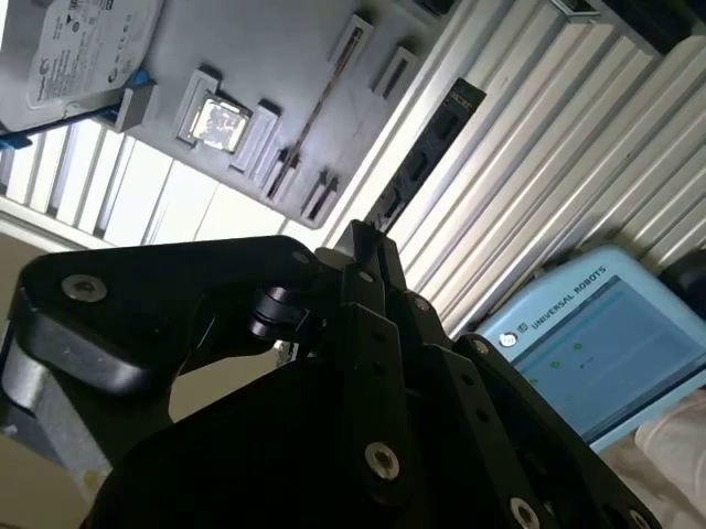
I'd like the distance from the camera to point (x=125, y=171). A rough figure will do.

35 cm.

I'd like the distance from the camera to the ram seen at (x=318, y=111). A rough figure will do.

32 cm.

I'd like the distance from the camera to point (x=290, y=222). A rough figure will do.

38 cm.

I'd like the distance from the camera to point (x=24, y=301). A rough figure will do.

6 cm.

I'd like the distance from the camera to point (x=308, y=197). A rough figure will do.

35 cm.

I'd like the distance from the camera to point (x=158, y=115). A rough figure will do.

32 cm.

